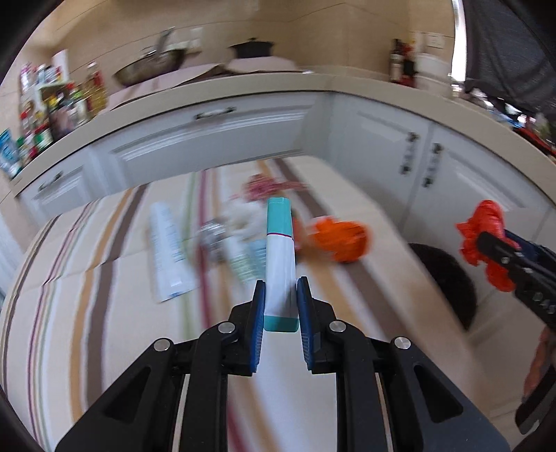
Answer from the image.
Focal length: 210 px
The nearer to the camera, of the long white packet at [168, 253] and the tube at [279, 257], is the tube.
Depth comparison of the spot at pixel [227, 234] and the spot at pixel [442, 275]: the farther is the spot at pixel [442, 275].
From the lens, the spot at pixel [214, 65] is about 46.5 centimetres away.
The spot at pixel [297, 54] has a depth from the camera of 84.4 centimetres.
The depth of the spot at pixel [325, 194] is 31.0 centimetres.
